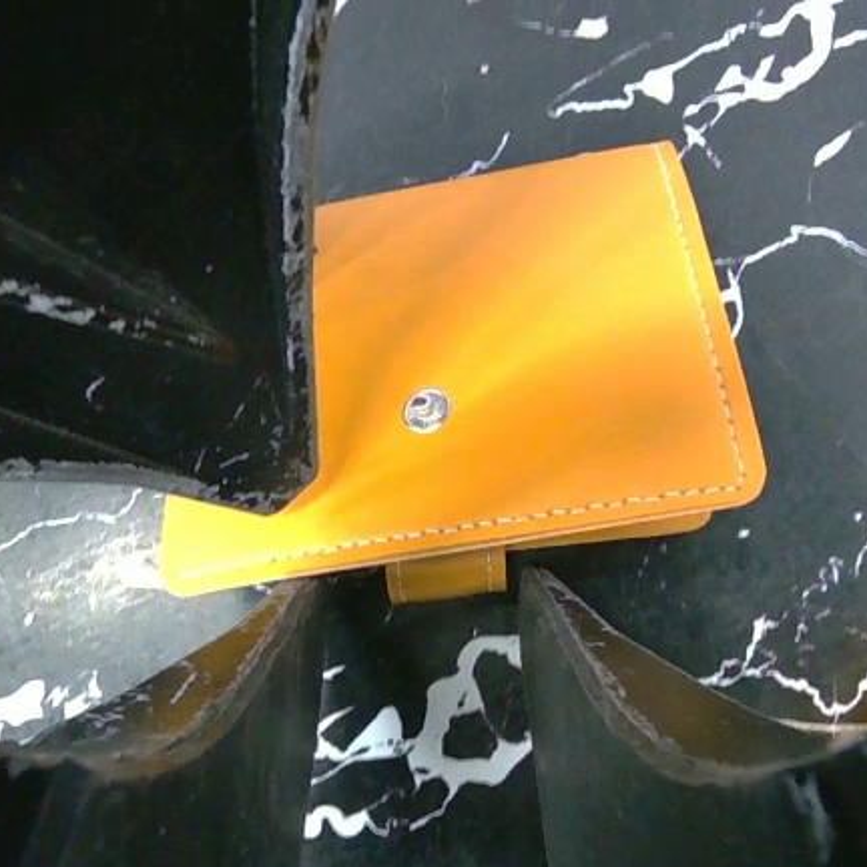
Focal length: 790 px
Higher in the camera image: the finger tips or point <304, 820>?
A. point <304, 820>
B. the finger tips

B

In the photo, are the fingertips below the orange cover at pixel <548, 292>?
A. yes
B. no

A

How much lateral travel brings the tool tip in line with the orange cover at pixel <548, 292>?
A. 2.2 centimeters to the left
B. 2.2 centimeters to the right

B

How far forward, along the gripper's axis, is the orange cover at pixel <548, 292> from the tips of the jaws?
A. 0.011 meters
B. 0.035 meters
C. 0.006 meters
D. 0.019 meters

B

